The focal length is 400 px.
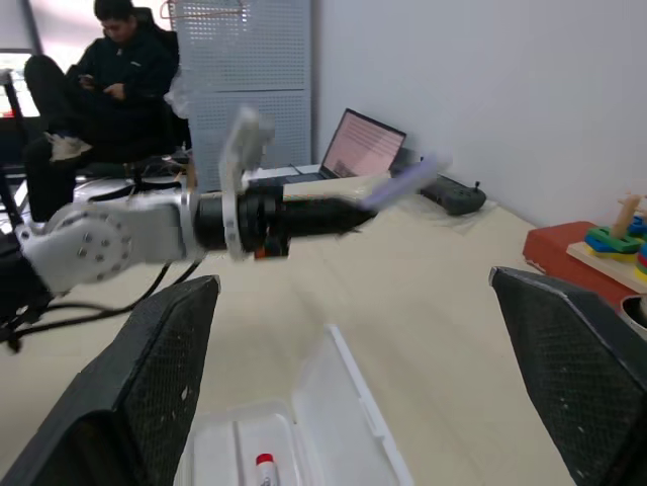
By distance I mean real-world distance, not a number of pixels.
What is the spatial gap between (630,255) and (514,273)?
51.8cm

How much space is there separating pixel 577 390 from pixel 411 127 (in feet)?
3.30

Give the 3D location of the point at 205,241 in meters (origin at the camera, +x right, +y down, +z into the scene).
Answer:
(-0.086, -0.001, 0.305)

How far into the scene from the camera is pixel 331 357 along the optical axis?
290mm

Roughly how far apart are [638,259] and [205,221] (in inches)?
19.27

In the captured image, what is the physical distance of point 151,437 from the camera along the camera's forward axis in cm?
6.5

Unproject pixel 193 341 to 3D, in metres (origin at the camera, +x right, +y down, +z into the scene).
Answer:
(-0.026, 0.021, 0.084)

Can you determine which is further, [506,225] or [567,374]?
[506,225]

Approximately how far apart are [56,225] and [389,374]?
31.2 centimetres

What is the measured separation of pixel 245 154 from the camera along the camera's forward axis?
293 mm

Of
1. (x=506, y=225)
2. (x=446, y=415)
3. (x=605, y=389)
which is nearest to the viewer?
(x=605, y=389)

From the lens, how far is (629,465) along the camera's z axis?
0.06 meters

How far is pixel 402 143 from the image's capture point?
40.02 inches

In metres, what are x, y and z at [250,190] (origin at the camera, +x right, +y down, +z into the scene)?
(-0.052, -0.040, 0.309)

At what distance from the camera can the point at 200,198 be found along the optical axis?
0.31 metres

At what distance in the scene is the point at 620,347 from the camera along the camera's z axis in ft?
0.21

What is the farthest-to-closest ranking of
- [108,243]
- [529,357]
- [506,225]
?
[506,225] → [108,243] → [529,357]

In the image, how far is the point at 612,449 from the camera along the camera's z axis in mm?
63

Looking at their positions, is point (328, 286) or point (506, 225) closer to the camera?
point (328, 286)

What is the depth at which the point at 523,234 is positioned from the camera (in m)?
0.68

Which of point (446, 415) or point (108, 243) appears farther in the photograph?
point (446, 415)

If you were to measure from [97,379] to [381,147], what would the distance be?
106.6cm

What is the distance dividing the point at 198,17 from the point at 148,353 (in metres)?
1.52
